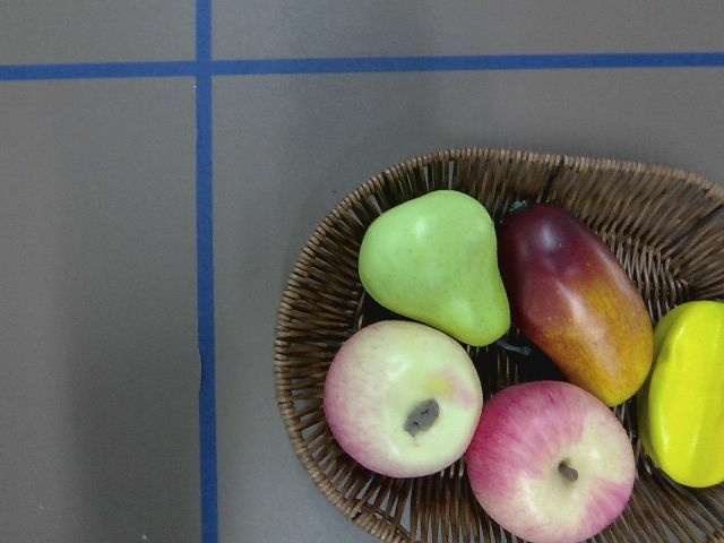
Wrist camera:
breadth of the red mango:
64mm
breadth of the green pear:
72mm
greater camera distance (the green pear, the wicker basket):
the wicker basket
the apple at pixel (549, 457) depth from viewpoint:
253mm
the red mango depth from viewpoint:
272mm
